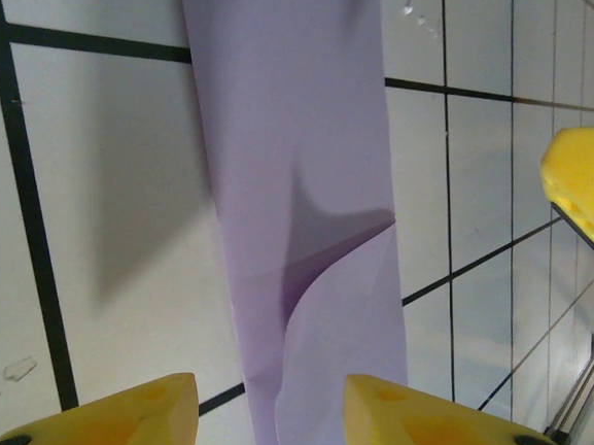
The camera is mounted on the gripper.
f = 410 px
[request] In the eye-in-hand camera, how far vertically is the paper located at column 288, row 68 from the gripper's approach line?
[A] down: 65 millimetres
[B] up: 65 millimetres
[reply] B
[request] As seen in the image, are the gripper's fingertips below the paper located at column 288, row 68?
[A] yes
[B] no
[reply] A
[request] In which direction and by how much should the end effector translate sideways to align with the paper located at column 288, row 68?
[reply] right: 7 millimetres
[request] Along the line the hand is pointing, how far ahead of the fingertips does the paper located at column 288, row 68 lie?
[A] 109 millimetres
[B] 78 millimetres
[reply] B
